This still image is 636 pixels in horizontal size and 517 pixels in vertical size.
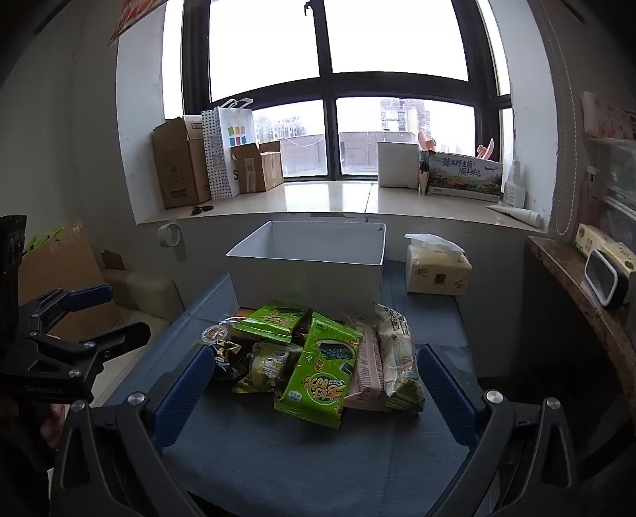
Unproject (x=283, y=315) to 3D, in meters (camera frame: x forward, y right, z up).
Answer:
(0.378, -0.047, -0.062)

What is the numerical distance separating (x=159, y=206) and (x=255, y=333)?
97.3 cm

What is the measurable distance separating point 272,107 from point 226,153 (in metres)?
0.384

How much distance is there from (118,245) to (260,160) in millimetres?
821

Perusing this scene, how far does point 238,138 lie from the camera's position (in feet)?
3.039

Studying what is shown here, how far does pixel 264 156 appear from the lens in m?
0.897

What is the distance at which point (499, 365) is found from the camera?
0.691 m

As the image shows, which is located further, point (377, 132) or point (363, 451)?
point (377, 132)

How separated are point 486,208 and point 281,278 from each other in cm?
68.2

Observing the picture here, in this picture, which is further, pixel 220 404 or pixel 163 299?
pixel 163 299

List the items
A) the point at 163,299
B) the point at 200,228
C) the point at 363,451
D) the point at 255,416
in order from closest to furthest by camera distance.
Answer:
the point at 363,451 → the point at 255,416 → the point at 200,228 → the point at 163,299

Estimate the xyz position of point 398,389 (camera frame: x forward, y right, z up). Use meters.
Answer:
(0.237, 0.093, -0.125)

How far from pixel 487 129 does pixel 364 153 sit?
0.608m

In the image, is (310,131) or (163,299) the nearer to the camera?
(163,299)

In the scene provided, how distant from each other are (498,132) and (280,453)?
1258 mm

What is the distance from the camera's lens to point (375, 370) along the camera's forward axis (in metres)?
0.295

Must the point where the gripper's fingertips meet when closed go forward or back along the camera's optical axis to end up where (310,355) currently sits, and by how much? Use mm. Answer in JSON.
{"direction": "forward", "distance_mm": 166}

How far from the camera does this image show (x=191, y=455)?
0.220 metres

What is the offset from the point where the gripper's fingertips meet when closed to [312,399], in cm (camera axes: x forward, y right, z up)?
(12.8, -0.2, -10.7)

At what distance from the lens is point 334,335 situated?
323 millimetres

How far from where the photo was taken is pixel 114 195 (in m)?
0.773

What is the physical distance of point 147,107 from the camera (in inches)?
27.62

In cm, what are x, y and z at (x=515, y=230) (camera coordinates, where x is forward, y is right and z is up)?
(47.4, 53.3, 11.7)

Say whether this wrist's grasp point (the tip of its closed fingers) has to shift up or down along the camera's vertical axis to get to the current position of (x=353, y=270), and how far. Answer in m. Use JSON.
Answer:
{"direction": "up", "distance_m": 0.044}

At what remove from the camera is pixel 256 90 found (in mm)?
933

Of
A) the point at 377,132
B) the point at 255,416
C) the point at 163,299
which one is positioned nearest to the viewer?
the point at 255,416

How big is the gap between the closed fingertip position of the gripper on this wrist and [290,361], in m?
0.193
